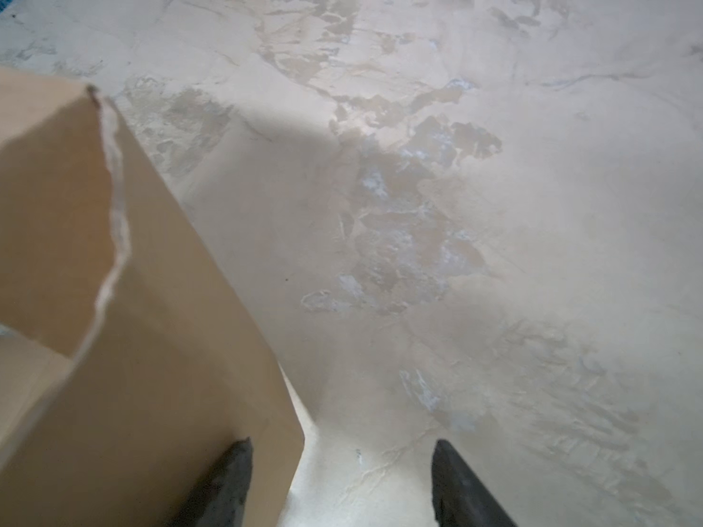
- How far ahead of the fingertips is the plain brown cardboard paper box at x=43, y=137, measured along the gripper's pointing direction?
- 10mm
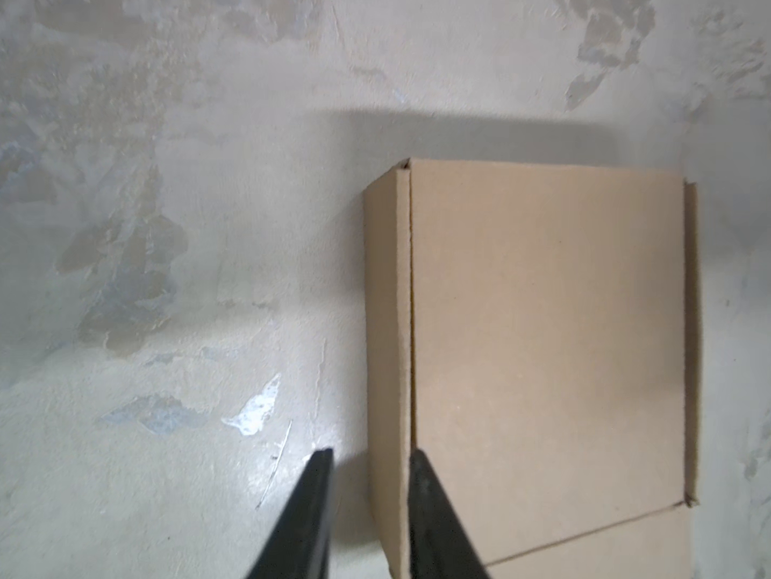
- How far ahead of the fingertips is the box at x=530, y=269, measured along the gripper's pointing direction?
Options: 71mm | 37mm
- 71mm
